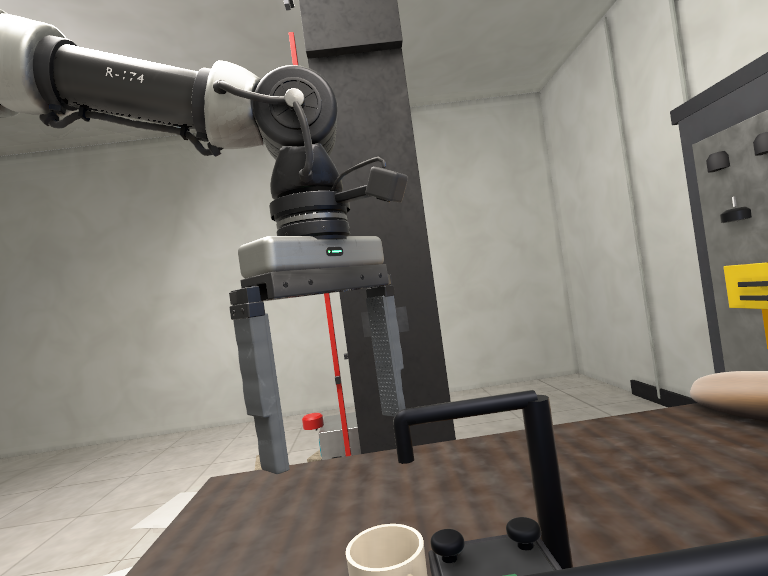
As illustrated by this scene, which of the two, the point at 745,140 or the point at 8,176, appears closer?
the point at 745,140

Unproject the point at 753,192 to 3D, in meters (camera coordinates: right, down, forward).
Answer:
(1.030, -0.266, 1.205)

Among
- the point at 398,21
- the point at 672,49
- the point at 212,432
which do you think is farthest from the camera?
the point at 212,432

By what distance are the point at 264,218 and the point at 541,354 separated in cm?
320.4

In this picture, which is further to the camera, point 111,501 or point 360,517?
point 111,501

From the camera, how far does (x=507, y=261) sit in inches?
178.31

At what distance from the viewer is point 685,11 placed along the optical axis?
100.84 inches

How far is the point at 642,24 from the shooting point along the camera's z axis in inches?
115.29

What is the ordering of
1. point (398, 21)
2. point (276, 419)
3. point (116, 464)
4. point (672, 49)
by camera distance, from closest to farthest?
point (276, 419) → point (398, 21) → point (672, 49) → point (116, 464)

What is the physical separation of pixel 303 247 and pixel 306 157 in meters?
0.071

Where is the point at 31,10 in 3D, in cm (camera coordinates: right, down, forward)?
(-203.1, -159.9, 249.1)

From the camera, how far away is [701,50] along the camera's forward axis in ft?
8.159

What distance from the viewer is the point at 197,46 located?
3.028 meters

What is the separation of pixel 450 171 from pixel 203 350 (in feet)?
10.297

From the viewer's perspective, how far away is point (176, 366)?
4377mm

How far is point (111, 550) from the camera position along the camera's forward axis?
86.71 inches

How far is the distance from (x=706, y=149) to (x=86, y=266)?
5017 mm

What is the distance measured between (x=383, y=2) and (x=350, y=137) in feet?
1.697

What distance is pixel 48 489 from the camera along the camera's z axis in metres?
3.225

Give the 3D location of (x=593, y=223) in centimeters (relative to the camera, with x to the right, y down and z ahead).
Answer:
(187.7, -57.8, 387.2)

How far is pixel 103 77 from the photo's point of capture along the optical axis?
1.126 ft

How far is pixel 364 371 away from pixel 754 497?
1.233 m

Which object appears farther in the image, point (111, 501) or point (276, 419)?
point (111, 501)
